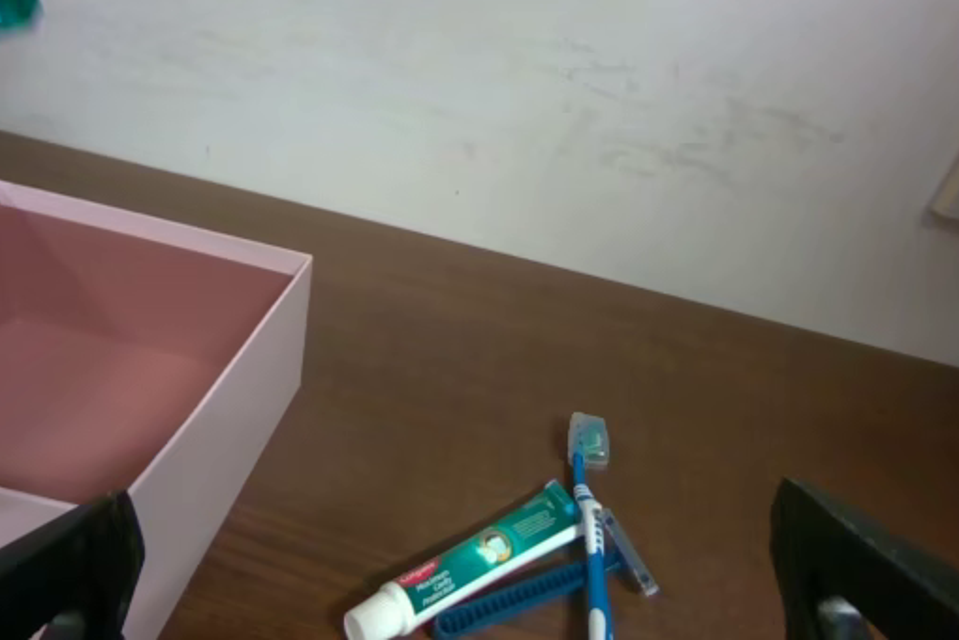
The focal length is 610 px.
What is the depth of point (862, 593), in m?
0.07
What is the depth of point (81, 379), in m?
0.35
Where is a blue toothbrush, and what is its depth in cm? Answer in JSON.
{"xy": [585, 432], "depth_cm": 37.8}
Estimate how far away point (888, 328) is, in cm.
60.7
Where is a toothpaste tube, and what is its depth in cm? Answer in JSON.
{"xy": [536, 528], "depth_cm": 30.6}
